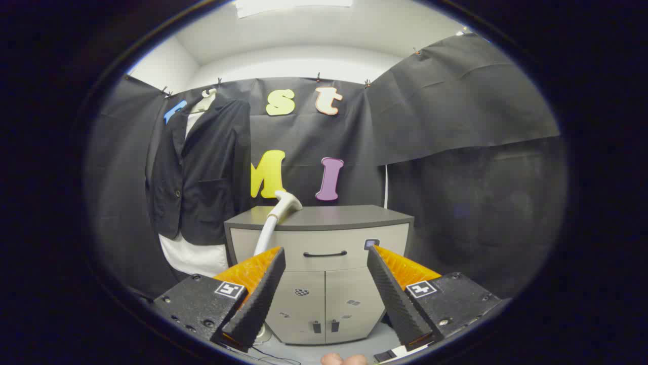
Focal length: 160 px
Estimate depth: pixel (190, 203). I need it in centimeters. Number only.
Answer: 38.0
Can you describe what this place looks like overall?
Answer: It is a small area enclosed by black fabric, with a pale cabinet with a dark top standing at the back and a white wall and ceiling above. Colourful letters and a dark jacket hang on the fabric, and a long white object with an angled head leans against the cabinet. Two orange and black gripper fingers reach in from the bottom of the view.
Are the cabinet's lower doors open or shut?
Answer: They are shut.
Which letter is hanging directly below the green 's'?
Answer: A yellow letter 'M' is hanging below the green 's'.
